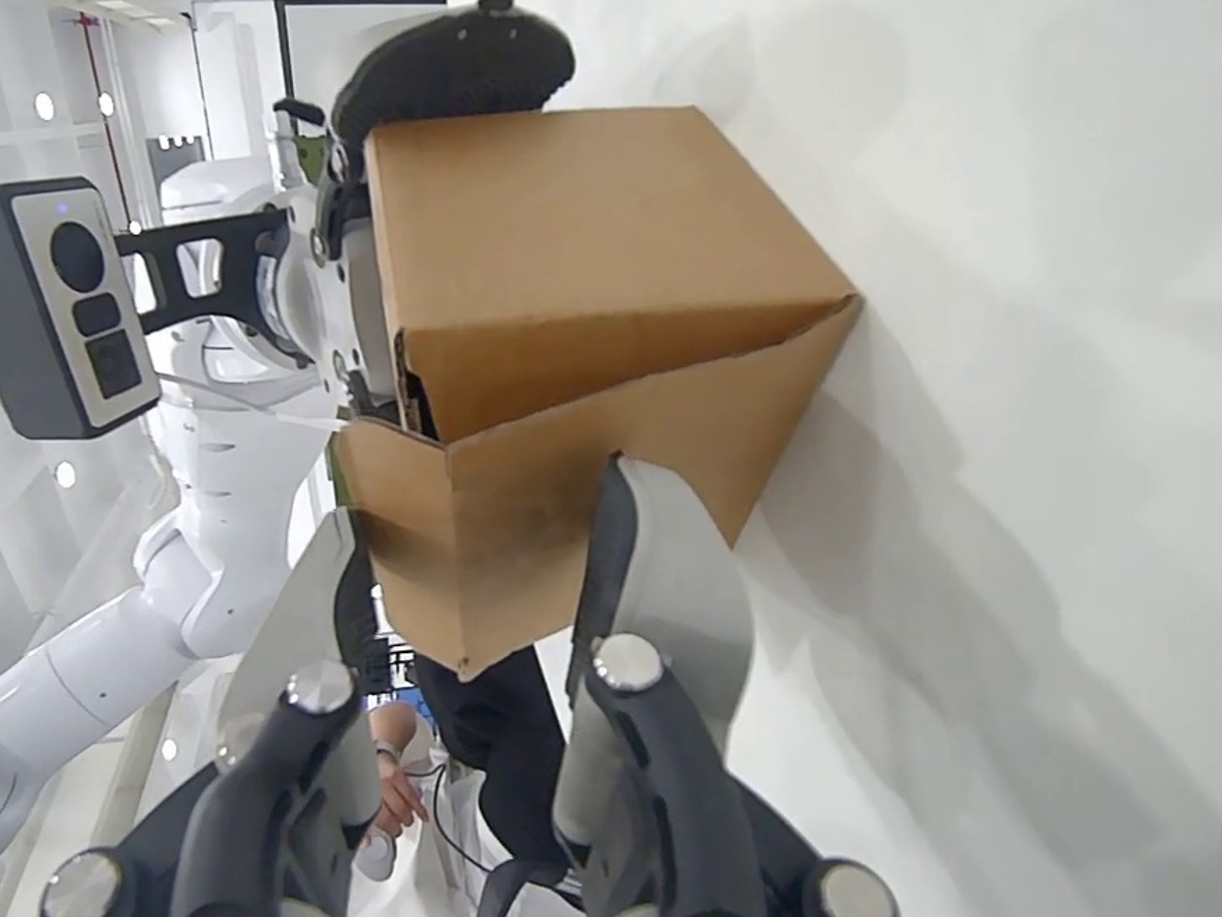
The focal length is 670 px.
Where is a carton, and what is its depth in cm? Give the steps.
Pixel: (593, 285)
Opposite edges: (399, 400), (821, 379)
Size in pixels = √((821 - 399)² + (400 - 379)²) = 423 px
True size ≈ 7.4 cm
Distance = focal length × true size / size in pixels = 670 × 7.4 / 423 = 11.7 cm
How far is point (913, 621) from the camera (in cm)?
10.1
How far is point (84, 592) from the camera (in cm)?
541.6
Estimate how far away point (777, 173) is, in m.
0.124
